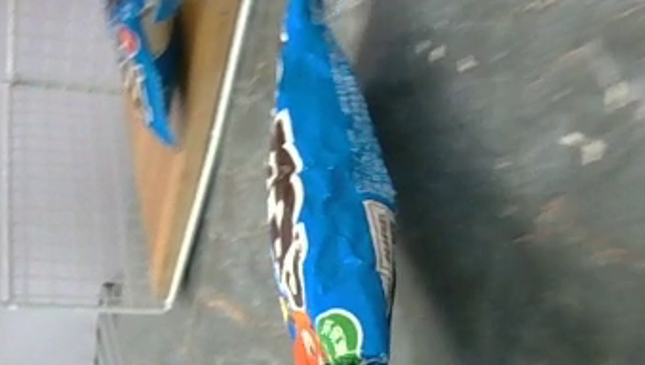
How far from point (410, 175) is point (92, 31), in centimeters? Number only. 38.1
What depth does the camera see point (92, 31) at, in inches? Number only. 21.0
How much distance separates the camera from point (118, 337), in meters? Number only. 0.613
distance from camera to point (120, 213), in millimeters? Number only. 654
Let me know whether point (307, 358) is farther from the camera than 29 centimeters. no
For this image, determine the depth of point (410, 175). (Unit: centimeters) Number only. 20.1
